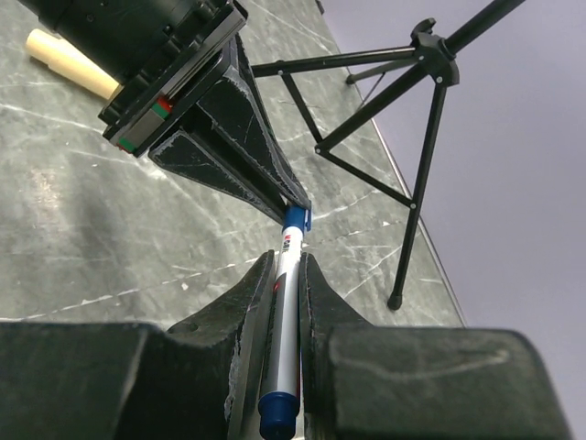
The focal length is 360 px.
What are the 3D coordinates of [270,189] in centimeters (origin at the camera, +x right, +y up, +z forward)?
(-1.5, 1.5, 18.5)

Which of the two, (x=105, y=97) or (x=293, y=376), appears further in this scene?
(x=105, y=97)

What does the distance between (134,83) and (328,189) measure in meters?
0.404

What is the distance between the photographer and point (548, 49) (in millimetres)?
514

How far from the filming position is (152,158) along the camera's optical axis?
0.162 metres

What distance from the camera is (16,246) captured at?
10.90 inches

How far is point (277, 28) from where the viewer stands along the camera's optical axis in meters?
0.625

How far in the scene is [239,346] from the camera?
0.206 ft

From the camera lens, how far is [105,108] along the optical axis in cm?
15.7

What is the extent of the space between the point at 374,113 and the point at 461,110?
0.245 m

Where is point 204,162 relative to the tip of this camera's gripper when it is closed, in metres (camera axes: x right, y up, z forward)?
(-0.039, 0.044, 0.018)

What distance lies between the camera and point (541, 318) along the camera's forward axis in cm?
55.6

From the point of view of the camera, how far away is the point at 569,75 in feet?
1.643

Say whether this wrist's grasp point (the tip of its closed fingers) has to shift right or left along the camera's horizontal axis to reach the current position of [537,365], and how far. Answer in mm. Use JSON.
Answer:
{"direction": "right", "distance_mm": 27}

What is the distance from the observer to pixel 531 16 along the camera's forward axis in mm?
524

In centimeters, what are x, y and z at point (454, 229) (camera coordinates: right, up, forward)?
(27.6, -2.1, 64.0)

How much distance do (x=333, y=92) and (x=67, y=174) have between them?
473 millimetres

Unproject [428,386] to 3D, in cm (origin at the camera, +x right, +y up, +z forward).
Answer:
(1.1, -1.5, 3.1)

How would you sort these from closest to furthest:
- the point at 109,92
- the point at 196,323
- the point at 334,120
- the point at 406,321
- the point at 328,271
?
the point at 196,323, the point at 109,92, the point at 328,271, the point at 406,321, the point at 334,120

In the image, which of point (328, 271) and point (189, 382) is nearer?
point (189, 382)

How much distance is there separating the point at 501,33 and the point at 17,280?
686mm

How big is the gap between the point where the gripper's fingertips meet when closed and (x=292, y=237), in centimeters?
1.7

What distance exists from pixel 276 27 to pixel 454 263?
1.721ft

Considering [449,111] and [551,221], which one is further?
[449,111]

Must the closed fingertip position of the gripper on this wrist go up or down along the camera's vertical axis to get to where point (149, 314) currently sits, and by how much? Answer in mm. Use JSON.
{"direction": "down", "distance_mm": 67}

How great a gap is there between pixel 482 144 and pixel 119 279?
56.6 centimetres

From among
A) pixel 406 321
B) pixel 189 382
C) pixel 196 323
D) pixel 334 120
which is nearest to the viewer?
pixel 189 382
